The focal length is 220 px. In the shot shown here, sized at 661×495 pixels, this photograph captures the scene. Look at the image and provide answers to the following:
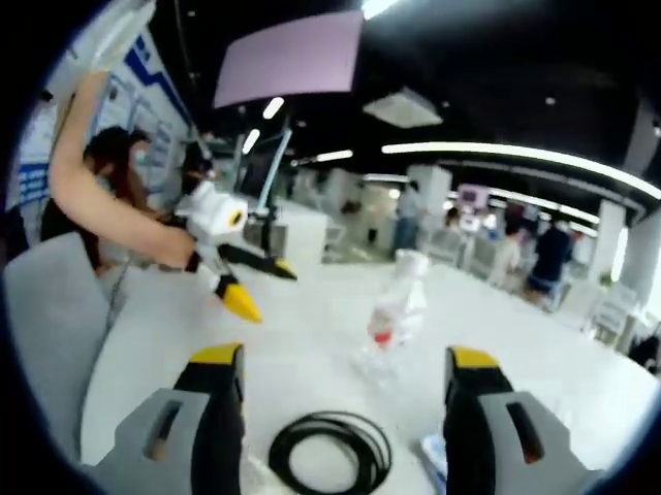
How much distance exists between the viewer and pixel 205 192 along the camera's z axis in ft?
0.78

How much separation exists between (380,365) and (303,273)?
0.38 meters

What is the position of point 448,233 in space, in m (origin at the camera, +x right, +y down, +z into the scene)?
(1.360, -0.227, 2.526)

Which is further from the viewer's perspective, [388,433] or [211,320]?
[211,320]

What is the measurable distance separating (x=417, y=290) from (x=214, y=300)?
35.9 cm

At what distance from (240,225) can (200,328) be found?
176 mm

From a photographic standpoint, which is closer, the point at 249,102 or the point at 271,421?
the point at 271,421

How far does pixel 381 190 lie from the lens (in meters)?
5.44

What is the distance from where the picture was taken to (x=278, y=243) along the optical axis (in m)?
2.03

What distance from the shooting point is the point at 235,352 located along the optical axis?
0.09m

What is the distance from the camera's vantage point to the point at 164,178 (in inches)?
116.03

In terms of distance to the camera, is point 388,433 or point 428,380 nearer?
point 388,433

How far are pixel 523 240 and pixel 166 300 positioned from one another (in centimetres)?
359.1

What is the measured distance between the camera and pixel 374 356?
25.6cm

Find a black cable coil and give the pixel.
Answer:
[331, 450]

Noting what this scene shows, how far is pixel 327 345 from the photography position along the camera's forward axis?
0.32 m

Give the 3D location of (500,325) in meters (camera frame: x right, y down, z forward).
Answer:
(0.425, 0.197, 0.447)

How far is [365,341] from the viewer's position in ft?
1.13
